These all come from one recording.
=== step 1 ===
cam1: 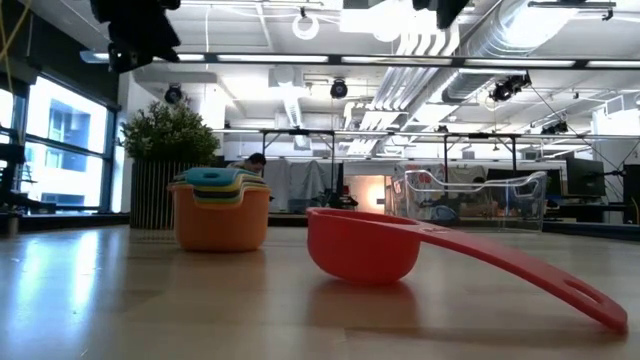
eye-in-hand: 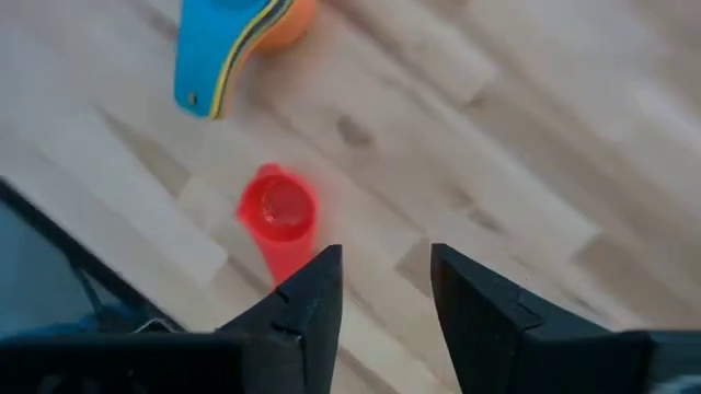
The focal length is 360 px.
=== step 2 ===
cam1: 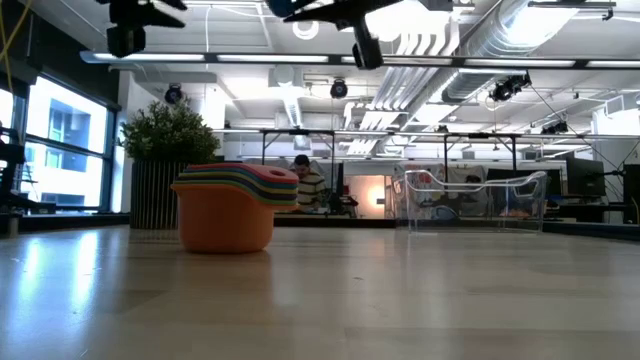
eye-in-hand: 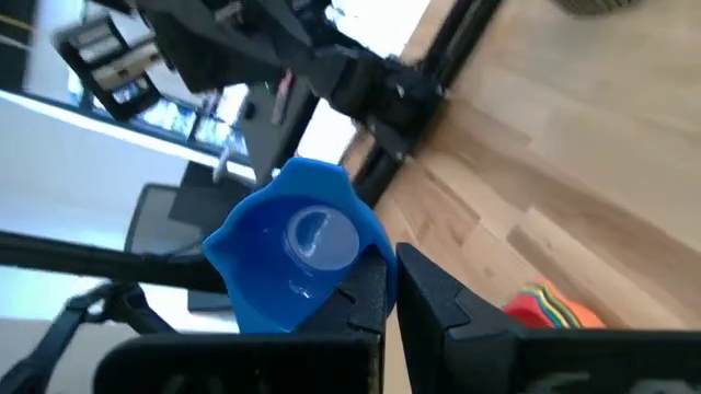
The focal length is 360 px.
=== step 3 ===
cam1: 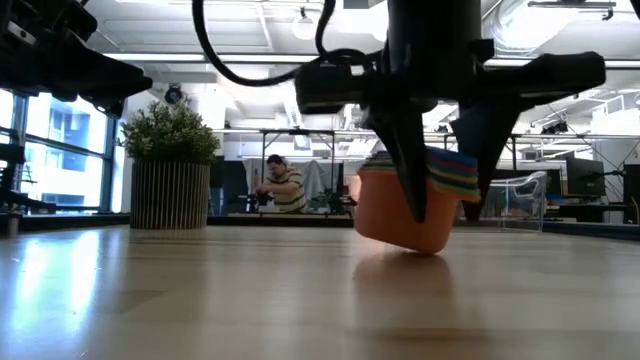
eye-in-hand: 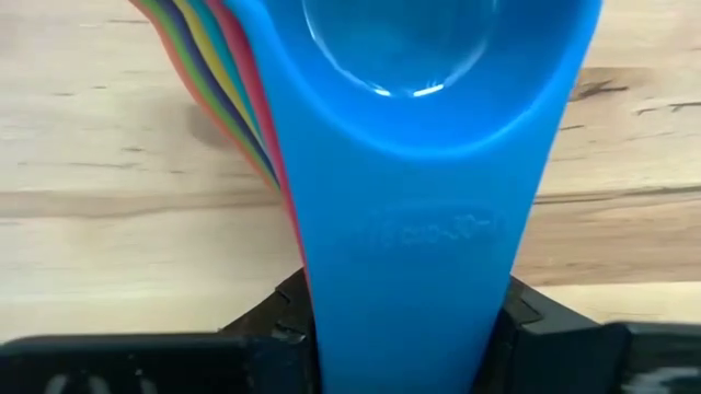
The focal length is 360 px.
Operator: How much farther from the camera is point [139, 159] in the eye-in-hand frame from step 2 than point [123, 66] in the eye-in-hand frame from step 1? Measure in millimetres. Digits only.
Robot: 2926
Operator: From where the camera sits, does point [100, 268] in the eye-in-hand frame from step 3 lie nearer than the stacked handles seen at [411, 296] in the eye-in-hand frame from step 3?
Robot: No.
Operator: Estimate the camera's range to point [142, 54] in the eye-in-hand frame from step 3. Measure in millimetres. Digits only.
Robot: 118
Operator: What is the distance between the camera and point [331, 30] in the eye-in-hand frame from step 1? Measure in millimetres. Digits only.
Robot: 281
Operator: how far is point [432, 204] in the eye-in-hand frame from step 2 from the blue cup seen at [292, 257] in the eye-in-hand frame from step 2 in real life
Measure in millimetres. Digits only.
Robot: 376
